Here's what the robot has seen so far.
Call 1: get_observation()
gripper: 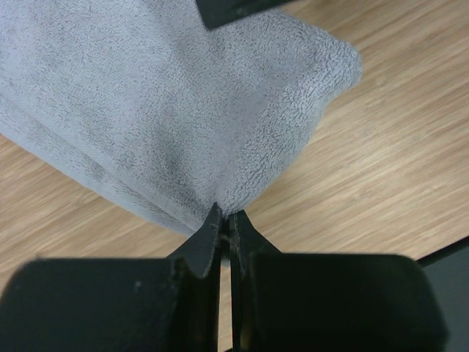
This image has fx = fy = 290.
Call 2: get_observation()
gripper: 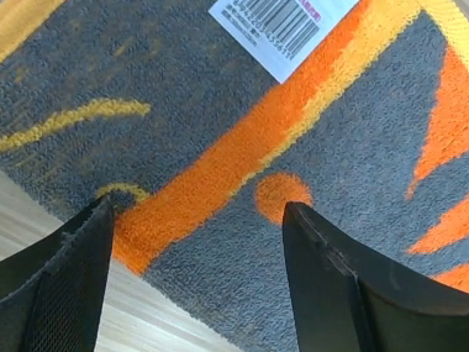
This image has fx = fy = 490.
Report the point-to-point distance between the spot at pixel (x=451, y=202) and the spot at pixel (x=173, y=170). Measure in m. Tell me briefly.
About 0.101m.
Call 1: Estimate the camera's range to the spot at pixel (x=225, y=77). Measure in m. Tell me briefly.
Estimated at 0.148m.
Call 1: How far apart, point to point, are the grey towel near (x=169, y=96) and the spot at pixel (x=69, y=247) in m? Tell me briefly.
Around 0.115m, point to point.
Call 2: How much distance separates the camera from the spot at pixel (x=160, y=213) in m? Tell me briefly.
About 0.153m.
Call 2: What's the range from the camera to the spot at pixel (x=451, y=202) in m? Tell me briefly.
Roughly 0.177m from the viewpoint.
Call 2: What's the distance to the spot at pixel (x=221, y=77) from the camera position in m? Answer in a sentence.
It's about 0.141m away.
